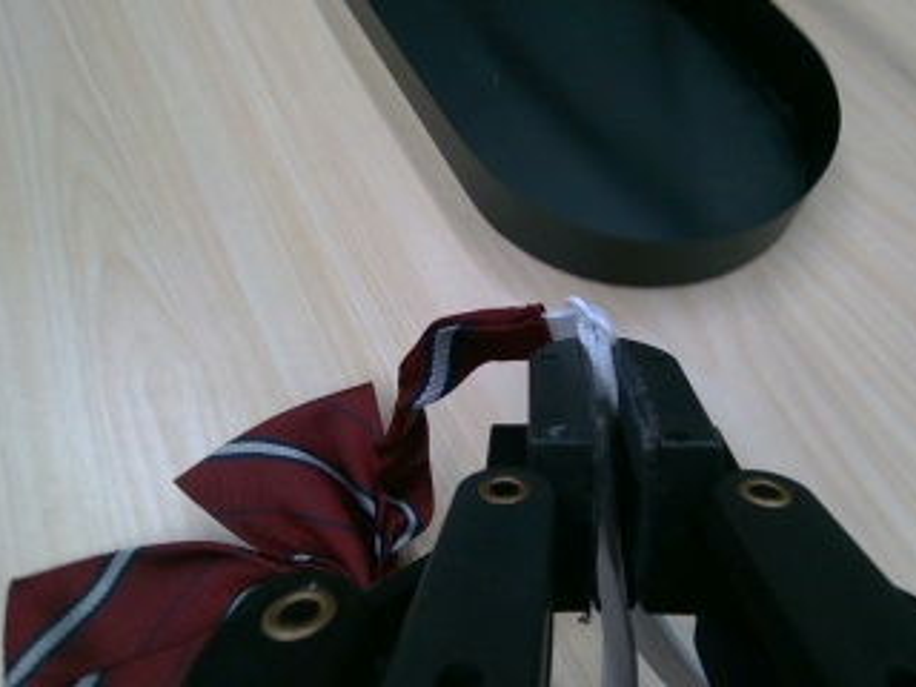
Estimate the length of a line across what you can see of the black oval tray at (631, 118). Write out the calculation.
Physical span ≈ 15.8 cm
Edge pixels: (439, 143), (834, 143)
Span in the image = 834 − 439 = 395 px
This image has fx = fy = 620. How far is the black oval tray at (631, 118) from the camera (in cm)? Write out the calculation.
Distance from the camera = focal length × physical span / span in the image = 620 × 15.8 / 395 = 24.8 cm
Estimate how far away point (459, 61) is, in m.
0.280
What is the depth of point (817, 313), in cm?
23.3
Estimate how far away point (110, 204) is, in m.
0.236
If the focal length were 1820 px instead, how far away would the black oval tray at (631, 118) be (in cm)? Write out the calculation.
Distance from the camera = focal length × physical span / span in the image = 1820 × 15.8 / 395 = 72.8 cm
